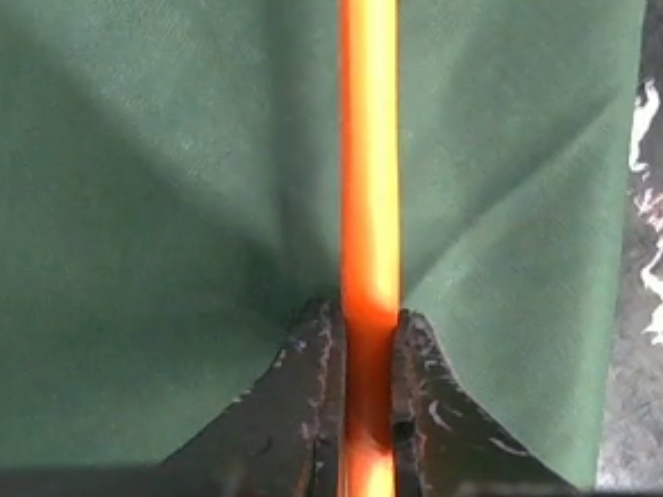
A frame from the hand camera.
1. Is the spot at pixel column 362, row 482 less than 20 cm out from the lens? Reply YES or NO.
YES.
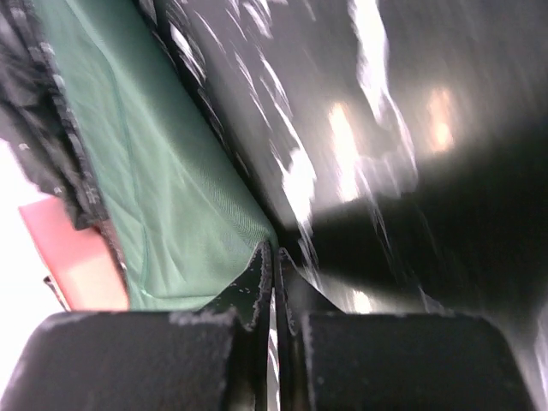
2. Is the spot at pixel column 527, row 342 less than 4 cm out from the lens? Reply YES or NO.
NO.
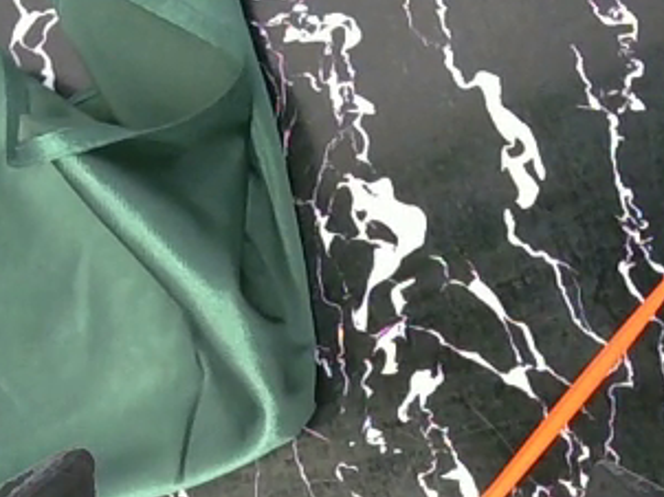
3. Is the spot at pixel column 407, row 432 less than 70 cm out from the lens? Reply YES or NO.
YES.
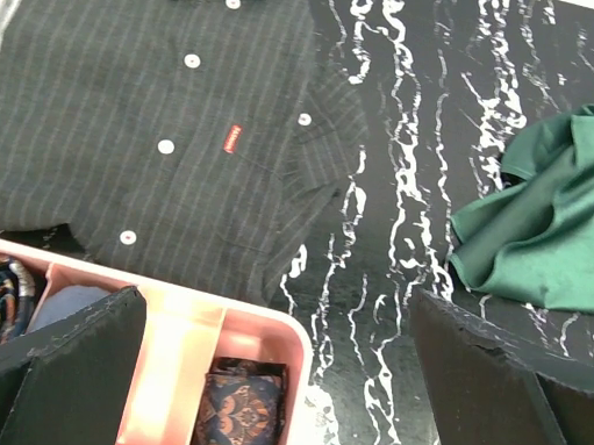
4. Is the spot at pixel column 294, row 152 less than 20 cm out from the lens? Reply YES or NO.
NO.
